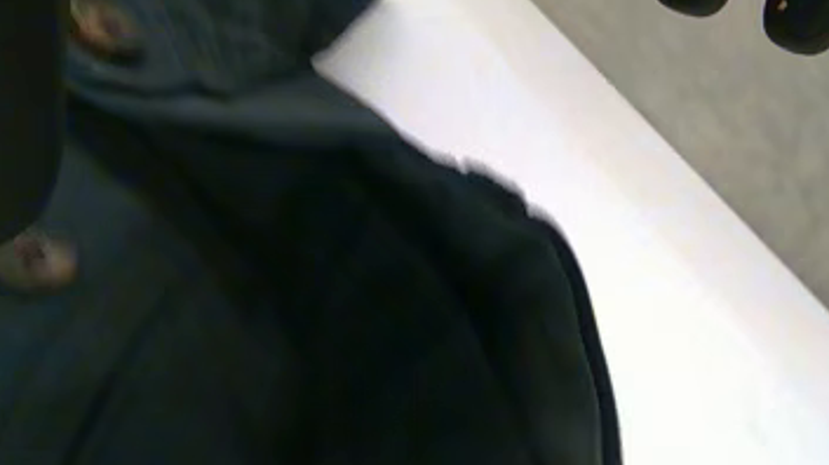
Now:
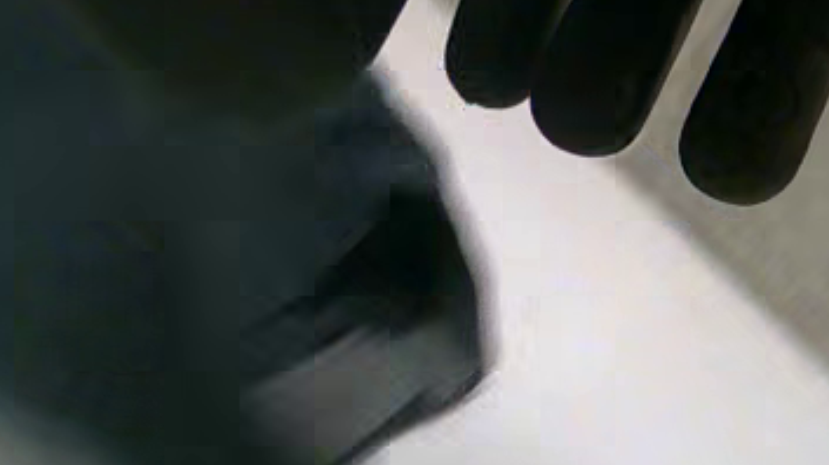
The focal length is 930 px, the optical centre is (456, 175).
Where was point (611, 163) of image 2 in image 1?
[805, 280]
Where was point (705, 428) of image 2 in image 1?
out of view
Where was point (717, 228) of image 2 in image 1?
out of view
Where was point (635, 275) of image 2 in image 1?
out of view
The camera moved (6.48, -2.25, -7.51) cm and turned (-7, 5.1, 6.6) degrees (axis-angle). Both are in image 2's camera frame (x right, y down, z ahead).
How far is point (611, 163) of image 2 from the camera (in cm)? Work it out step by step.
Match in image 1: (805, 280)
Lens distortion: small
Without the rotation = (805, 280) rotated by (7, -5.1, -6.6) degrees = (715, 130)
Shift in x = 715 − 611 = 104 px
Pixels from centre = 715 − 456 = 259 px
Depth = (focal length × move right − pixels from centre × move ahead) ÷ shift = (930 × 6.48 − 259 × (-7.51)) ÷ 104 = (6026.4 − (-1945.09)) ÷ 104 = 7971.49 ÷ 104 = 76.6 cm
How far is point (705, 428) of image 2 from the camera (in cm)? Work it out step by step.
Match in image 1: out of view, so can't triangulate
Depth ≈ 51.6 cm
